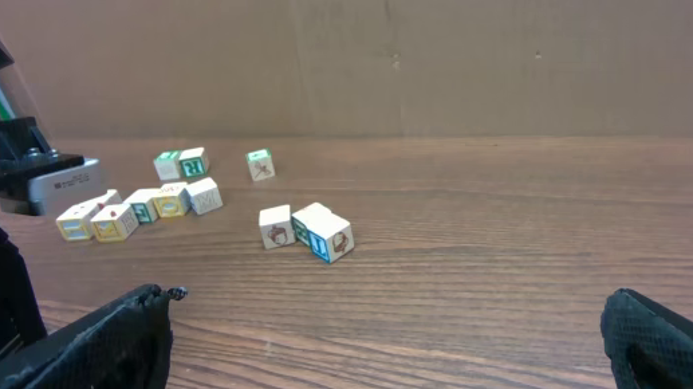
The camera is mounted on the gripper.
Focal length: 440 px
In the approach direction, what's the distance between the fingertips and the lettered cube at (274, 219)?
Along the gripper's pointing direction, the lettered cube at (274, 219) lies ahead of the fingertips by 29.2 cm.
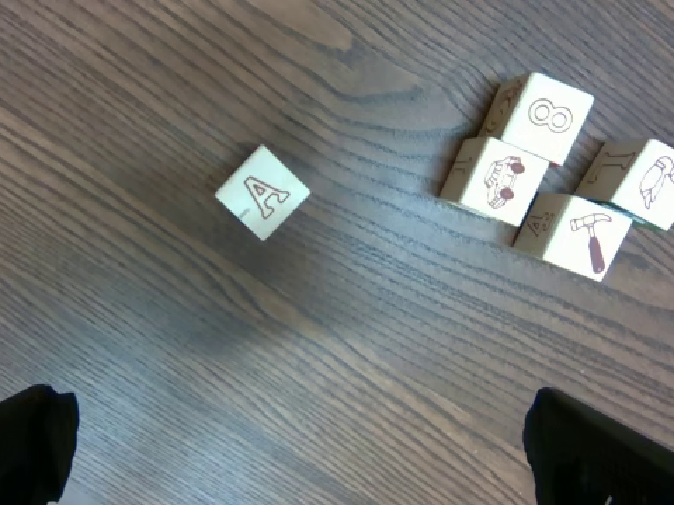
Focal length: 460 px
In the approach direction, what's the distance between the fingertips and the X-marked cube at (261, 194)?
Along the gripper's pointing direction, the X-marked cube at (261, 194) lies ahead of the fingertips by 11.4 cm.
